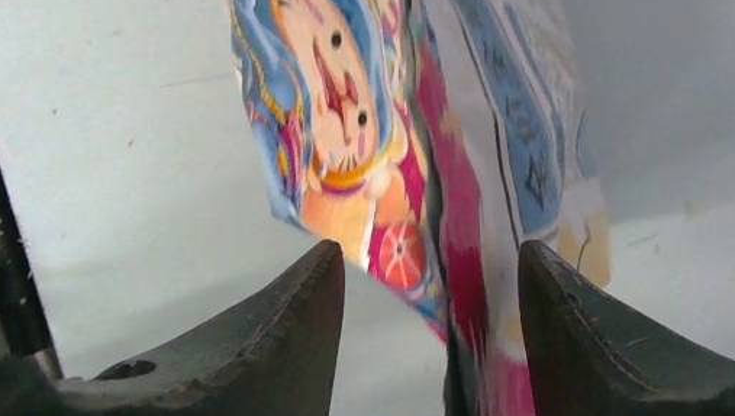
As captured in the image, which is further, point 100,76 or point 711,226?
point 711,226

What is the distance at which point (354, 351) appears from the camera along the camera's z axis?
1.353 ft

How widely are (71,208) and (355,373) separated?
199 mm

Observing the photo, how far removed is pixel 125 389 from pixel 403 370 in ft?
1.191

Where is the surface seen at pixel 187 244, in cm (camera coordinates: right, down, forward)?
(-10.8, 2.1, 39.4)

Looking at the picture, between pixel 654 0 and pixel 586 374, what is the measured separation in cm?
43.3

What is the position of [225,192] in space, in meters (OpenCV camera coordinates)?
(-0.086, -0.010, 0.396)

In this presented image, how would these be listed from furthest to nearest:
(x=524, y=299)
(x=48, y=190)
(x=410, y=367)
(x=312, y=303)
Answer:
(x=410, y=367), (x=48, y=190), (x=524, y=299), (x=312, y=303)

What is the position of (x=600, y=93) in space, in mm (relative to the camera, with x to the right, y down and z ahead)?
(167, -82, 429)

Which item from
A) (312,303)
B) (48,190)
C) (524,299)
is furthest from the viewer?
(48,190)

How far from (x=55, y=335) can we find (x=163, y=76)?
0.165 m

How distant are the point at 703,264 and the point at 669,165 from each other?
8.0 cm

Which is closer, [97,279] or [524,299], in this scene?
[524,299]

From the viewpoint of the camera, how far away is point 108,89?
38.4cm

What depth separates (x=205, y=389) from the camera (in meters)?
0.070

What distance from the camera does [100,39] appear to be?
38.1 centimetres

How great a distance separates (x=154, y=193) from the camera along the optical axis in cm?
39.0

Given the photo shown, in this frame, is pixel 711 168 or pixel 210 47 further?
pixel 711 168

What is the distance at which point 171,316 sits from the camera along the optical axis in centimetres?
39.5

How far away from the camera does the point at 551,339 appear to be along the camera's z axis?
0.104 m

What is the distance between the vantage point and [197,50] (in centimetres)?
39.0

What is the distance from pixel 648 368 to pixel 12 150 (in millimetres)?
390

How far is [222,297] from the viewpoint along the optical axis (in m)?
0.399
